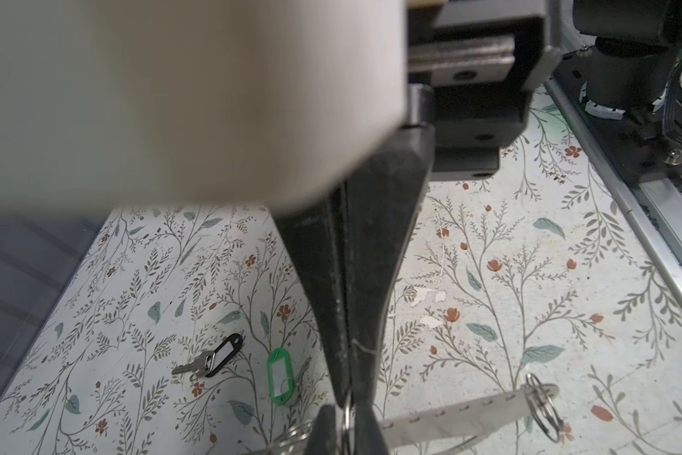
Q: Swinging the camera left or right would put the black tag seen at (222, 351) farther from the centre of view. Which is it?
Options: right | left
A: right
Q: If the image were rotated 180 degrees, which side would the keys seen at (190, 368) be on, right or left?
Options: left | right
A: right
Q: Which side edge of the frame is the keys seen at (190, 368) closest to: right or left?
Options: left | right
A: left
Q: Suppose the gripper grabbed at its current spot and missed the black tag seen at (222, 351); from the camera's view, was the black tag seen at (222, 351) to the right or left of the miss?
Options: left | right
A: left
